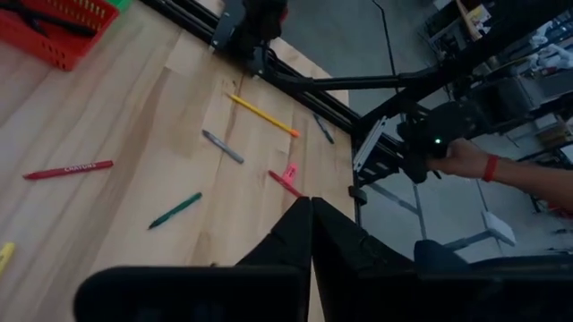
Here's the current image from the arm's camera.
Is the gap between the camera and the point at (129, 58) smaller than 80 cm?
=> yes
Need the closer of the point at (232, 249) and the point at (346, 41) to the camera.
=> the point at (232, 249)
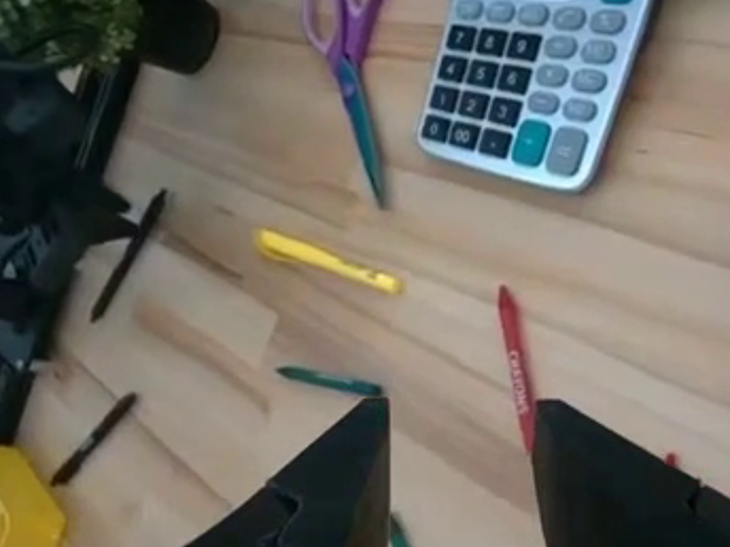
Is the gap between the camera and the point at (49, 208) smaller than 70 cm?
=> yes
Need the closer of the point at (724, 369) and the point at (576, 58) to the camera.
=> the point at (724, 369)
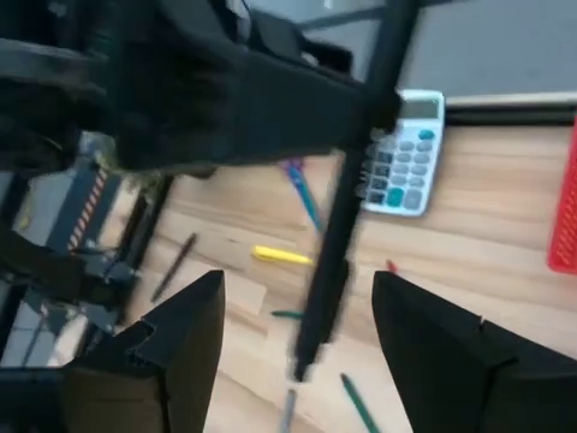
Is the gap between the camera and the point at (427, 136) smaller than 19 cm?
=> no
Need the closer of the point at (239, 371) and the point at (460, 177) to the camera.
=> the point at (460, 177)
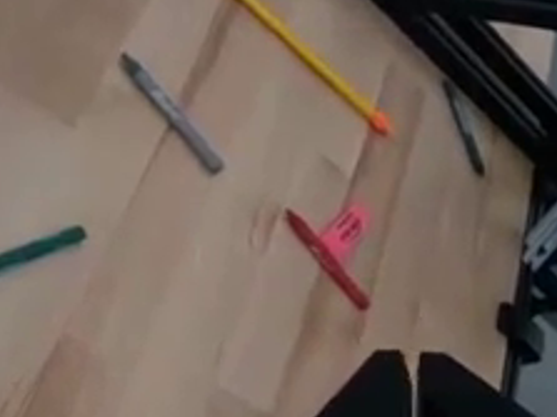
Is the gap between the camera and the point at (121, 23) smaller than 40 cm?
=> no
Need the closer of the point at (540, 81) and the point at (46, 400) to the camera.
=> the point at (46, 400)
